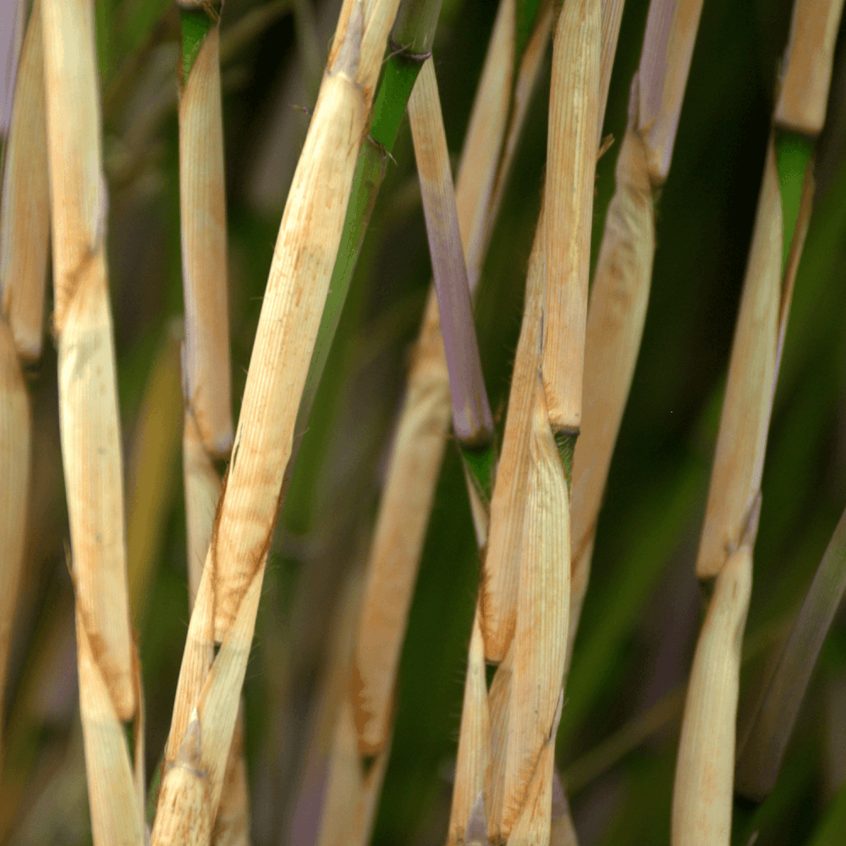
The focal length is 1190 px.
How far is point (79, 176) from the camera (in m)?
0.21
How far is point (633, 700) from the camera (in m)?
0.30
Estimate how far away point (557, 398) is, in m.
0.21
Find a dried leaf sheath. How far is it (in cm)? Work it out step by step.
Location: (610, 348)
Endpoints: (568, 661), (639, 137)
Size in pixels = √((639 - 568)² + (661 - 137)²) = 529 px
Actual size ≈ 10.5 cm
Depth = focal length × actual size / size in pixels = 1190 × 10.5 / 529 = 23.6 cm
